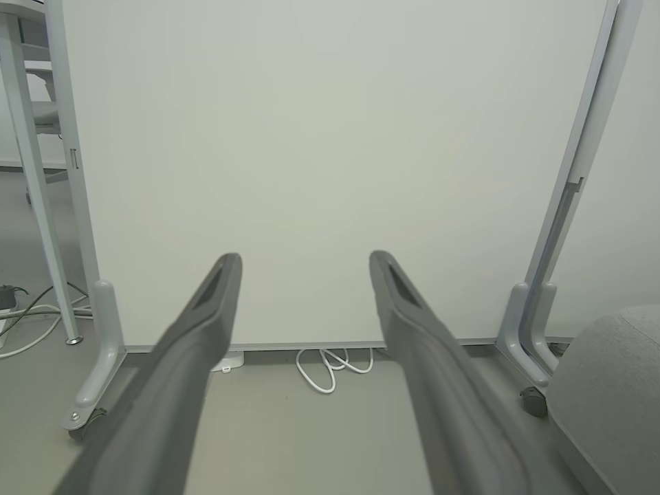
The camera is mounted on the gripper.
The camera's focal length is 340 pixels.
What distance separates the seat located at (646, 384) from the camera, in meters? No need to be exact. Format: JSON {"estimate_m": 0.46}
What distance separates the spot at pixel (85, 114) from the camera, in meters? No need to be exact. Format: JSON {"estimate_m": 0.55}
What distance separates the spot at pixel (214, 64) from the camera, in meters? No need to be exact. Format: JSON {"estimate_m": 0.56}
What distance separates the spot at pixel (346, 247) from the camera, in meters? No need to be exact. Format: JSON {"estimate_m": 0.73}
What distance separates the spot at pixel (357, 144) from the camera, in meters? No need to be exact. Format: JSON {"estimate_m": 0.64}
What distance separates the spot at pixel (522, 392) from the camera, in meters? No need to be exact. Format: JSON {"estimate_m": 0.79}
